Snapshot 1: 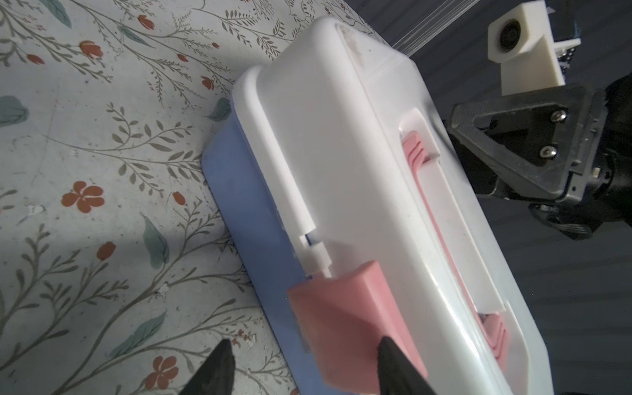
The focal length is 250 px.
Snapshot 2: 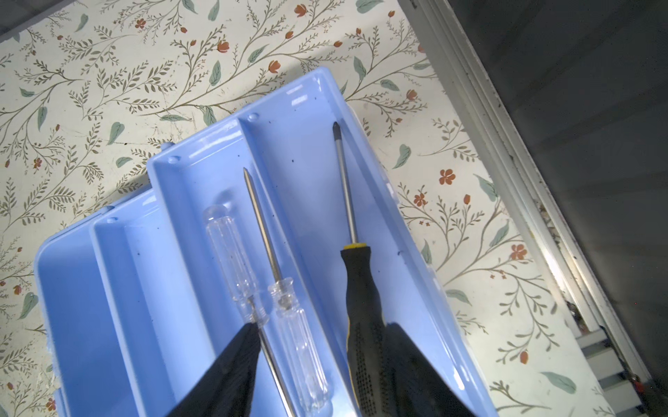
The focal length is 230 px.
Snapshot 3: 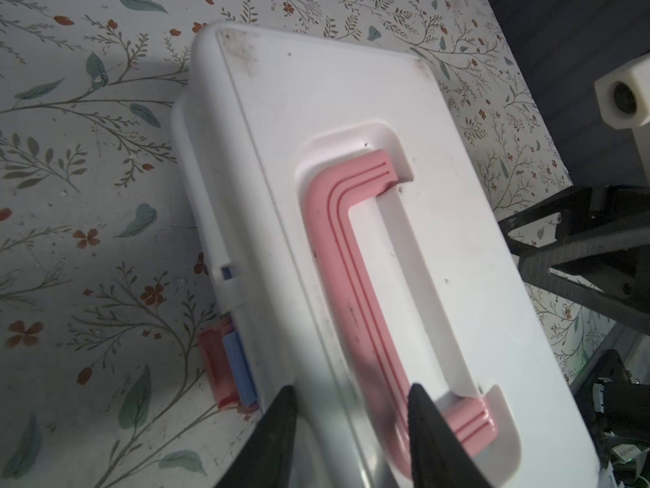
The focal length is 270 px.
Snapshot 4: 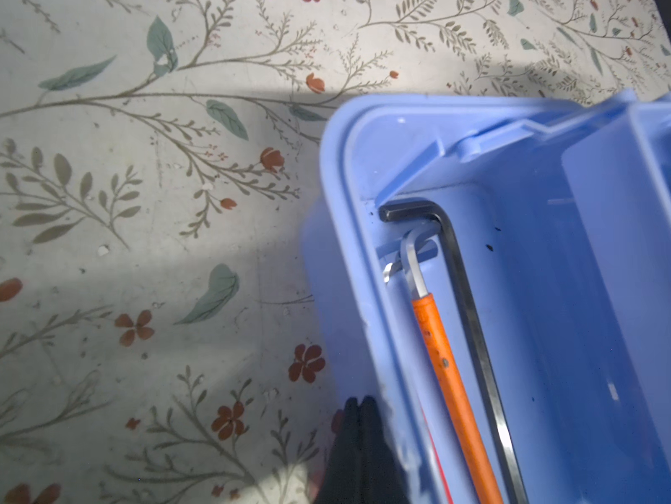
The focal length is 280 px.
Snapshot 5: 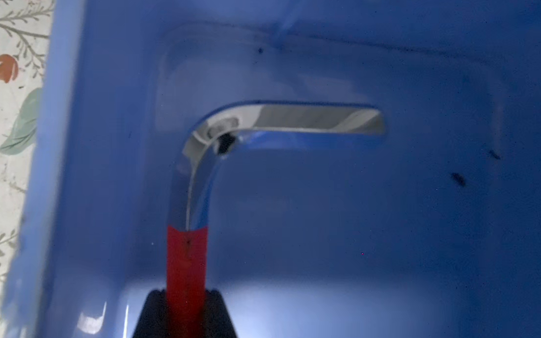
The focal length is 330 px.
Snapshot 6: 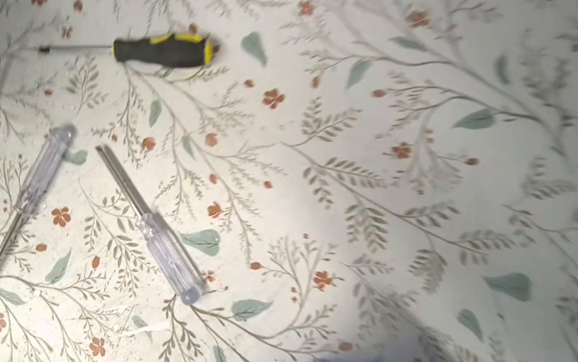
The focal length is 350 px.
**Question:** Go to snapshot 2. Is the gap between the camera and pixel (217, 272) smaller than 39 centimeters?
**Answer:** yep

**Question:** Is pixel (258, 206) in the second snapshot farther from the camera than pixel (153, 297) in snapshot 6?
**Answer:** nope

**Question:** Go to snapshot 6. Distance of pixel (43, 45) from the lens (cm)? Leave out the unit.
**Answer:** 28.7

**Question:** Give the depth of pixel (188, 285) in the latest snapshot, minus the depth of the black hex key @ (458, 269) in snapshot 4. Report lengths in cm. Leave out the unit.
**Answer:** 9.7

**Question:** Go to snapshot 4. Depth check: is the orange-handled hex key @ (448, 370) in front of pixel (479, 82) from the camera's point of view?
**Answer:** yep

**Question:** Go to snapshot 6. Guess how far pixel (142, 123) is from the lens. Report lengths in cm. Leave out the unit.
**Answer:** 28.6

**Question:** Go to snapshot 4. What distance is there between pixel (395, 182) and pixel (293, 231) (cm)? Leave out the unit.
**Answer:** 5.6

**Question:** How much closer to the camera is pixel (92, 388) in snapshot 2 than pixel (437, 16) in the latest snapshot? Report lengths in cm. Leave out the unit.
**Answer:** 13.3

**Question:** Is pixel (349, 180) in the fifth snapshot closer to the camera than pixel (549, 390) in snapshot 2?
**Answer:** yep

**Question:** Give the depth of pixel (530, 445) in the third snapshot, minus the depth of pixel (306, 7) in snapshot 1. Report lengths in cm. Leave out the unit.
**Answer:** -30.3

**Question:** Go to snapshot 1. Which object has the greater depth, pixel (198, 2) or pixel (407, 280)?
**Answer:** pixel (198, 2)

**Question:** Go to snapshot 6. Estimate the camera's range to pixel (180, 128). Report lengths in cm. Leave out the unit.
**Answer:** 29.1

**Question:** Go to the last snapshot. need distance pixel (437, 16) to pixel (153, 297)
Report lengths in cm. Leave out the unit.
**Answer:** 31.7

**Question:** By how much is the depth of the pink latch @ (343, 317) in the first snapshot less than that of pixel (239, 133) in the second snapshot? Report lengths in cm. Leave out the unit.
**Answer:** 6.5

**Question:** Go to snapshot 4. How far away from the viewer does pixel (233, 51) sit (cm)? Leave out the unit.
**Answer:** 15.0

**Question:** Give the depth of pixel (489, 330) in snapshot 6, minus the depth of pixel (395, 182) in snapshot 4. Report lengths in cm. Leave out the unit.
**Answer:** 15.2

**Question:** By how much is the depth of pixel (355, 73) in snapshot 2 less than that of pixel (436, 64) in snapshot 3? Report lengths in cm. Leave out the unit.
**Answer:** 13.2

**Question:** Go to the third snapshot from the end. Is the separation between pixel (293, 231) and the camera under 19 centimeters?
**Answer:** yep

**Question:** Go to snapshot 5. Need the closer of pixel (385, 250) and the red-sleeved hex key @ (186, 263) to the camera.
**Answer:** red-sleeved hex key @ (186, 263)

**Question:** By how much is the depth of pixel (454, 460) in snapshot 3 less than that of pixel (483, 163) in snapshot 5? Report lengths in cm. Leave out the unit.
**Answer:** 9.1

